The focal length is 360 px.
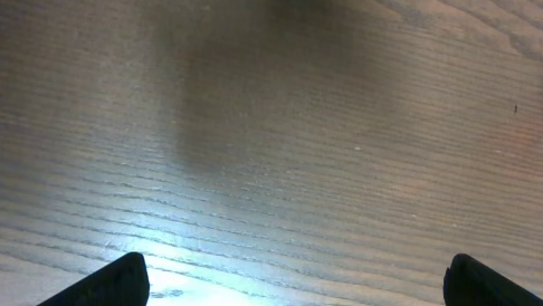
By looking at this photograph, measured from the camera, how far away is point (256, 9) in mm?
208

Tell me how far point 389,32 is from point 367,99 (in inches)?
1.75

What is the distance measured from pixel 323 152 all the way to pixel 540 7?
7.22 inches

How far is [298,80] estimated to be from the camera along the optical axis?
0.701 feet

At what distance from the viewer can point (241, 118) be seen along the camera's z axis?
21.0cm

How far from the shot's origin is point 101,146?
0.659ft

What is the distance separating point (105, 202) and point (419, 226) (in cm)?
18.9

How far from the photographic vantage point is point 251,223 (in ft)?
0.704

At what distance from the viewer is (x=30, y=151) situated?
196mm

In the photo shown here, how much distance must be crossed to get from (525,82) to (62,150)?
0.954 ft

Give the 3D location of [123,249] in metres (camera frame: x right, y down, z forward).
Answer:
(-0.081, 0.053, 0.205)

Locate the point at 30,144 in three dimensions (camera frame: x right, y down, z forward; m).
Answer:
(-0.125, -0.004, 0.196)

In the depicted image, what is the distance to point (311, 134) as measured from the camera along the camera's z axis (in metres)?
0.216

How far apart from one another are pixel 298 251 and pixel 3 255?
6.20 inches

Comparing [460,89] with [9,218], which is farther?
[460,89]

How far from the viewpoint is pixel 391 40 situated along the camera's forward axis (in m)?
0.220

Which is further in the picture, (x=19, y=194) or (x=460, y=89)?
(x=460, y=89)

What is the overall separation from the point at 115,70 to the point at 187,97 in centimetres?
4.0

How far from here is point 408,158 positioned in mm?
226

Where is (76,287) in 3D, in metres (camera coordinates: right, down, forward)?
(-0.040, 0.028, 0.077)

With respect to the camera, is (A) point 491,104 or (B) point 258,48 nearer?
(B) point 258,48
